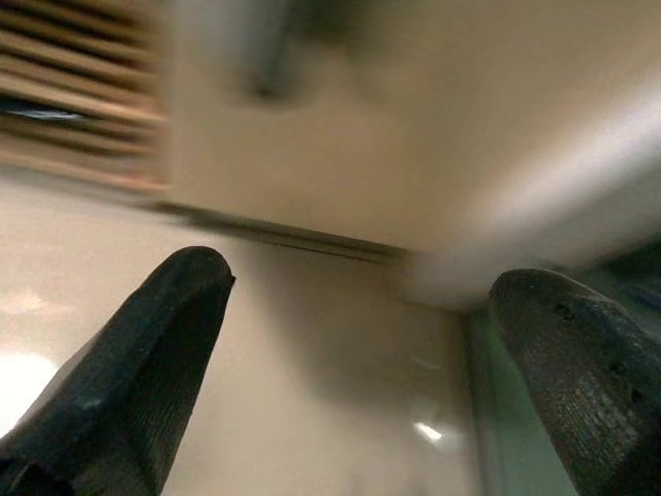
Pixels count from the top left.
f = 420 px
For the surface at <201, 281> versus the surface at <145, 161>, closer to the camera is the surface at <201, 281>.
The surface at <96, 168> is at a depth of 0.85 m.
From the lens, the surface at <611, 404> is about 0.06 m away.
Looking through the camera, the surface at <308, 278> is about 0.87 m away.
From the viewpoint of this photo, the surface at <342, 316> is 0.86 m away.
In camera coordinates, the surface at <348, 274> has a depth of 0.90 m.
